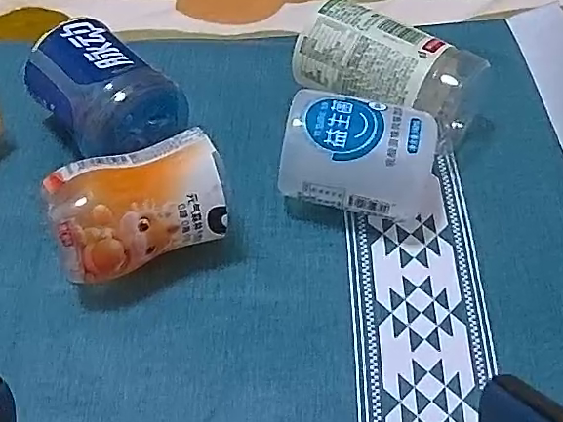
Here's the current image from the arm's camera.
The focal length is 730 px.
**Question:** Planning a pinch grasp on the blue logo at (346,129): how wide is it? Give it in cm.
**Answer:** My estimate is 4.0cm.

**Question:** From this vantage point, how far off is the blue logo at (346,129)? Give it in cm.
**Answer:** Roughly 35.9cm from the viewpoint.

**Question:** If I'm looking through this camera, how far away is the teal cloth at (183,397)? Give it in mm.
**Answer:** Maybe 330mm.

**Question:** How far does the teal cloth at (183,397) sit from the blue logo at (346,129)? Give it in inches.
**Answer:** About 6.0in.

